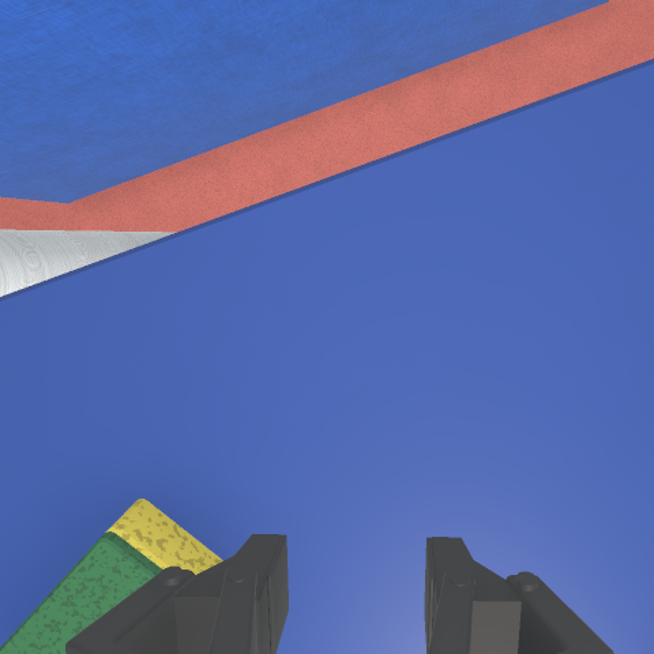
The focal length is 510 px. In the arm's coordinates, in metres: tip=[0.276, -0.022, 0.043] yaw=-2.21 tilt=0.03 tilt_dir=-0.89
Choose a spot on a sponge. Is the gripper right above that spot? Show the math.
Sponge: pixel (109, 578)
Spot straight below the gripper: (371, 452)
Error right in the image ≈ -0.093 m
Error up in the image ≈ -0.037 m
Image right, in the arm's axes = (cos(yaw), sin(yaw)) = (cos(-2.21), sin(-2.21)) = (-0.597, -0.803)
Image up, in the arm's axes = (-sin(yaw), cos(yaw)) = (0.803, -0.597)
Move = error right × image right + error up × image up = -0.093 × (-0.597, -0.803) + (-0.037) × (0.803, -0.597) = (0.026, 0.097) m
Goal = tip + move = (0.276, -0.022) + (0.026, 0.097) = (0.302, 0.075) m
Length of the move = √(0.026² + 0.097²) = 0.100 m
Lined up (within 0.02 m)? 0.100 ≥ 0.02, so no
